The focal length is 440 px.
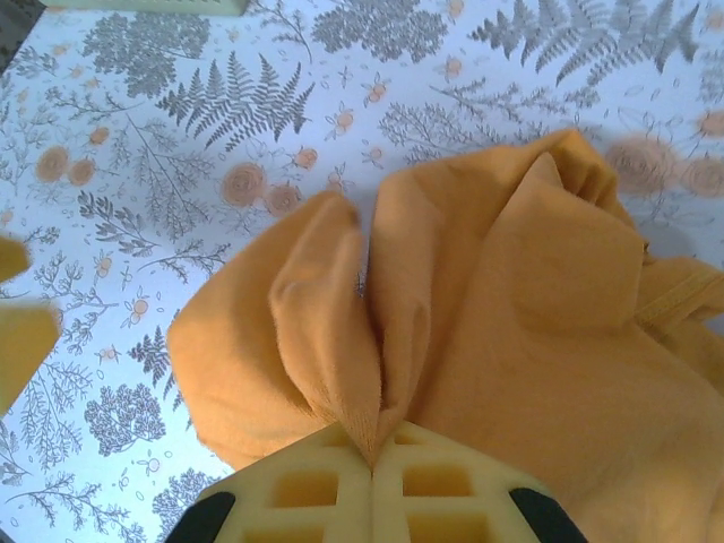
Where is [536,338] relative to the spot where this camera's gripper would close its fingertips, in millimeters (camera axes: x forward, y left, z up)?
(132, -87, 1)

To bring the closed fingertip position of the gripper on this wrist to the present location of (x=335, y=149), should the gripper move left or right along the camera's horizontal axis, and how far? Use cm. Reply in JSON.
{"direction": "left", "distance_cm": 2.5}

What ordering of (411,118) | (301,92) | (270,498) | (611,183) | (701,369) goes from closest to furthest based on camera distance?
(270,498) → (701,369) → (611,183) → (411,118) → (301,92)

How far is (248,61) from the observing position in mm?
398

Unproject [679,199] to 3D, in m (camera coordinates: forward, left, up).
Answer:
(0.278, -0.200, 0.046)

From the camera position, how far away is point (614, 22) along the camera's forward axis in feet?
1.054

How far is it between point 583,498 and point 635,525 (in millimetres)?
26

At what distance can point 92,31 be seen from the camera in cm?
46.4

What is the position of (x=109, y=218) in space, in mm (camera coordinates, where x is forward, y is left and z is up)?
(389, 227, 46)

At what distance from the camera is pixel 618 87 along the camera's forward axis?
1.009ft

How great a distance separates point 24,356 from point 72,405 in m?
0.242

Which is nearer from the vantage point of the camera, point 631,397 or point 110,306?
point 631,397

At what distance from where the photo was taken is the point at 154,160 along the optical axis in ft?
1.292

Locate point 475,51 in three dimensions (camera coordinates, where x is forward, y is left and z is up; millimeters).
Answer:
(343, -86, 172)

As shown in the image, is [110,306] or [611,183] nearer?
[611,183]

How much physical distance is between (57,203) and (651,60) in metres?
0.508

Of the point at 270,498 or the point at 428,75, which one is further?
the point at 428,75

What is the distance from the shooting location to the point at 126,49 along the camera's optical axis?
444 mm

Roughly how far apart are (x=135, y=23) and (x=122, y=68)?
0.180 feet

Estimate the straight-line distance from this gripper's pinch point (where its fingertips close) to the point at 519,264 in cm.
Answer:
16.4

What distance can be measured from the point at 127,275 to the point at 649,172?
400 mm

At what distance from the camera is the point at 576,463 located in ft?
0.643

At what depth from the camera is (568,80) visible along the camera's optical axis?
318 mm

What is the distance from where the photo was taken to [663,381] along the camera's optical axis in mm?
209

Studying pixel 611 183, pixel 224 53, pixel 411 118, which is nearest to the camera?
pixel 611 183

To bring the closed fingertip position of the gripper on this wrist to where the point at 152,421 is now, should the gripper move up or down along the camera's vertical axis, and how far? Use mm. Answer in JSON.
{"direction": "down", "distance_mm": 76}

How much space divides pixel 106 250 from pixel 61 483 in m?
0.186
